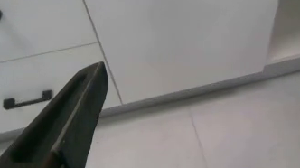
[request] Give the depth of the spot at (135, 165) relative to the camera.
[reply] 77.5 cm
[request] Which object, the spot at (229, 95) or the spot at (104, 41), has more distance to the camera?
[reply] The spot at (229, 95)
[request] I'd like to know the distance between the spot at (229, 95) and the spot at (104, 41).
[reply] 43.9 cm
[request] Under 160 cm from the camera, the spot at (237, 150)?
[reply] Yes
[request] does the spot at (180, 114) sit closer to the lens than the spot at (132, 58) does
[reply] No
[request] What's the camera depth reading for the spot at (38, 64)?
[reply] 62.3 cm
